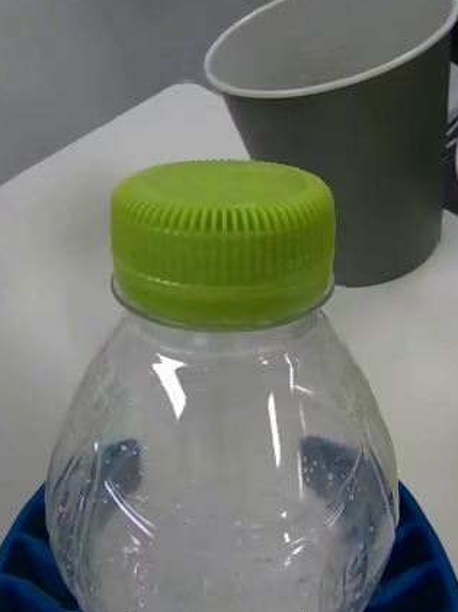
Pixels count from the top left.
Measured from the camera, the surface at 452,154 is 181 cm away.
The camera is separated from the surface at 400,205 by 49 cm.
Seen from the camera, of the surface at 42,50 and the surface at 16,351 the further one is the surface at 42,50.
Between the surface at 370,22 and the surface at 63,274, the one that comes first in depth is the surface at 370,22.
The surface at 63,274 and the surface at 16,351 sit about 12 cm from each other.
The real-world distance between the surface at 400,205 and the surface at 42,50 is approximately 152 cm.
